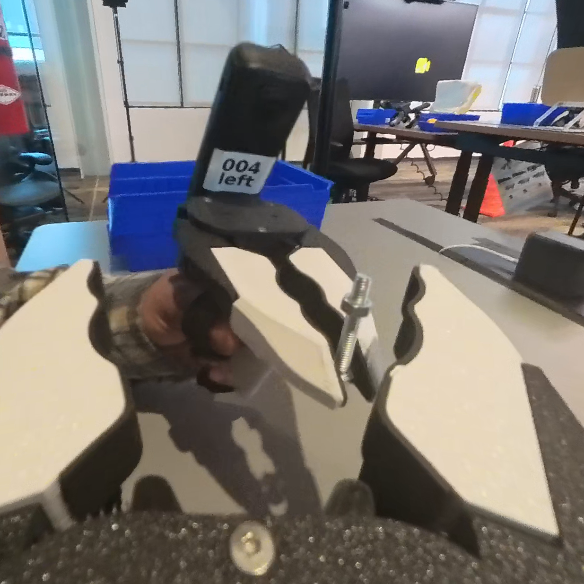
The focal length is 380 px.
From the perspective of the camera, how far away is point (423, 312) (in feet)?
0.34

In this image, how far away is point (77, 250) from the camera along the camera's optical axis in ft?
1.69

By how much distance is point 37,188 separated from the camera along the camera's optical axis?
2.04 metres

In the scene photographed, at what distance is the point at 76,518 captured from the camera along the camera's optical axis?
6.2 cm

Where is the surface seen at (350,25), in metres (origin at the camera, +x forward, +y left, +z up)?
(3.726, -0.537, 2.610)

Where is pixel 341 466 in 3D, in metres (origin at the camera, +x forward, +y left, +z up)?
(0.249, -0.029, -0.110)

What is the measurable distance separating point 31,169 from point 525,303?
2663 mm

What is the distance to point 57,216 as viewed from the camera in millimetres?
2096

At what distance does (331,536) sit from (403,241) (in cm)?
61.9

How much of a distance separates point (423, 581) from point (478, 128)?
89.39 inches

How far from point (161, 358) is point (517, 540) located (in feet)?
0.71

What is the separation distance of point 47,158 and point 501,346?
262.0 cm

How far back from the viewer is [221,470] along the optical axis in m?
0.24

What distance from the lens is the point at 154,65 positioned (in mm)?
4186

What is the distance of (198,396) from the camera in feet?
0.95

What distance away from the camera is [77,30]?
3475mm

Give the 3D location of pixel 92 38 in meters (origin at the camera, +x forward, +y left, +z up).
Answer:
(3.531, 1.991, 2.522)
